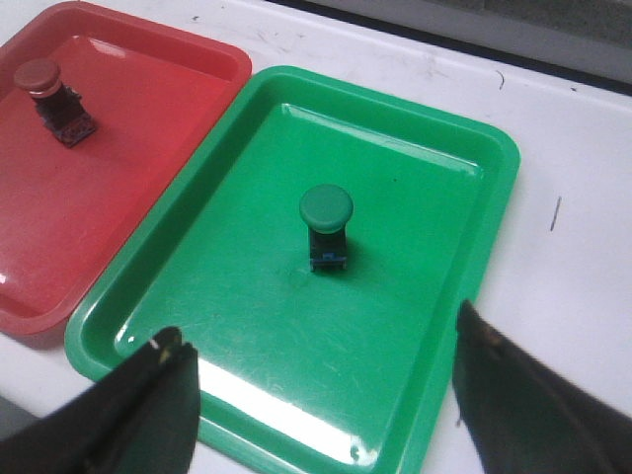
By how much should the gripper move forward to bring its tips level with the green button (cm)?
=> I'd say 22.2 cm.
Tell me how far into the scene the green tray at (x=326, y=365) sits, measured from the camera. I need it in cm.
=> Maybe 35.6 cm.
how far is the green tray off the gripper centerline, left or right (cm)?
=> 0.5 cm right.
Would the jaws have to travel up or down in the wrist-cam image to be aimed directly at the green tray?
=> Shift down.
